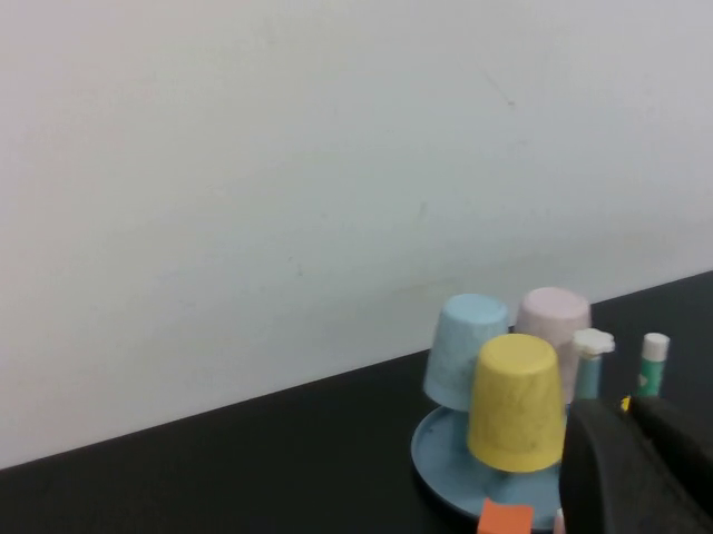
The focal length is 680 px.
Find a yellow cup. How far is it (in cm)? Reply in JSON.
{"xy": [515, 404], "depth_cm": 44.7}
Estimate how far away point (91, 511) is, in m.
0.557
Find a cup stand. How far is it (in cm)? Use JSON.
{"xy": [440, 456], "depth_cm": 61.4}
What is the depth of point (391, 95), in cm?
66.5
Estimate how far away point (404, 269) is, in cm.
75.5
